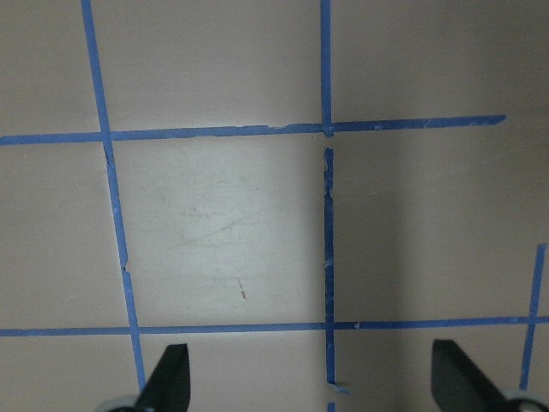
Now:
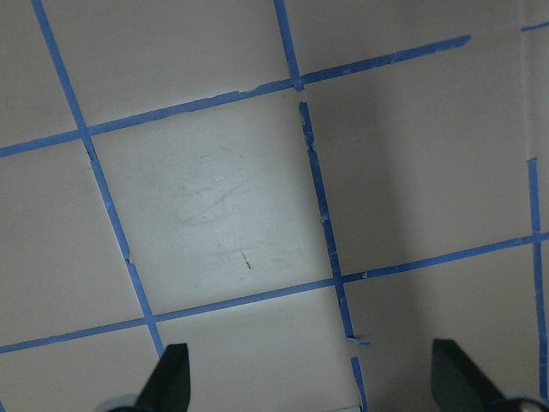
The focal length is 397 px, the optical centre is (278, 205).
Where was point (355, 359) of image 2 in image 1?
[332, 405]
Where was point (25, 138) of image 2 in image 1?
[45, 130]
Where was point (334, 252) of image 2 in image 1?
[331, 298]
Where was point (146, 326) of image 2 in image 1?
[129, 336]
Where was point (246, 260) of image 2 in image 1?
[242, 290]
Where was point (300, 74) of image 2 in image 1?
[332, 121]
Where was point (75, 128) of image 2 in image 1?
[98, 130]
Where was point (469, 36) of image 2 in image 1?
[504, 117]
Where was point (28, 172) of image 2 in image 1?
[42, 164]
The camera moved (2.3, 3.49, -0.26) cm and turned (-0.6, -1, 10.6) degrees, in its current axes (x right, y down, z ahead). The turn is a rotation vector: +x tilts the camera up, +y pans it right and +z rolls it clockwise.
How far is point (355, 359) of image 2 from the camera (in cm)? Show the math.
Match in image 1: (332, 405)
Lens distortion: small
Without the rotation = (332, 405) rotated by (0.6, 1, -10.6) degrees = (374, 387)
Disparity in y = 387 - 359 = 28 px
Pixels from centre = 387 - 205 = 182 px
Depth = (focal length · move down - pixels from centre · move ahead) / disparity = (397 · 3.49 - 182 · (-0.26)) / 28 = (1385.53 - (-47.32)) / 28 = 1432.85 / 28 = 51.2 cm
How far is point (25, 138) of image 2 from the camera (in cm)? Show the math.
Match in image 1: (45, 130)
Lens distortion: small
Without the rotation = (45, 130) rotated by (0.6, 1, -10.6) degrees = (44, 170)
Disparity in y = 170 - 138 = 32 px
Pixels from centre = 170 - 205 = -35 px
Depth = (focal length · move down - pixels from centre · move ahead) / disparity = (397 · 3.49 - (-35) · (-0.26)) / 32 = (1385.53 - 9.1) / 32 = 1376.43 / 32 = 43.0 cm
